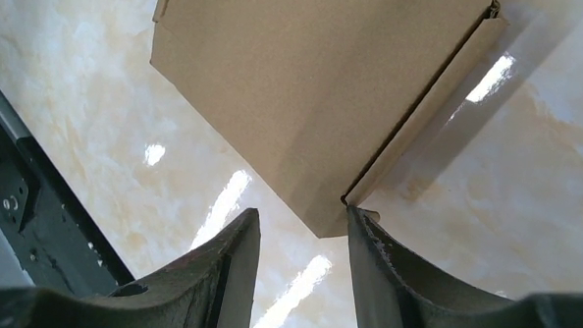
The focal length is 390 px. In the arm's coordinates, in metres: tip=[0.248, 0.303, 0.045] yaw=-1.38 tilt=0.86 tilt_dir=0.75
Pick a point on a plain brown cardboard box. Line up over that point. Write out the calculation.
Plain brown cardboard box: at (317, 42)
Where the gripper would land: (314, 211)
Gap right in the picture: about 0.001 m
Gap up in the picture: about 0.065 m
Picture right, in the arm's axes = (cos(yaw), sin(yaw)) = (cos(-1.38), sin(-1.38)) = (0.190, -0.982)
Picture up, in the arm's axes = (-sin(yaw), cos(yaw)) = (0.982, 0.190)
Move = gap right * picture right + gap up * picture up = 0.001 * (0.190, -0.982) + 0.065 * (0.982, 0.190) = (0.064, 0.011) m
Target = tip + move = (0.248, 0.303) + (0.064, 0.011) = (0.312, 0.314) m
Length of the move = sqrt(0.064^2 + 0.011^2) = 0.065 m
Lined up before the move (within 0.02 m)? 0.065 >= 0.02, so no
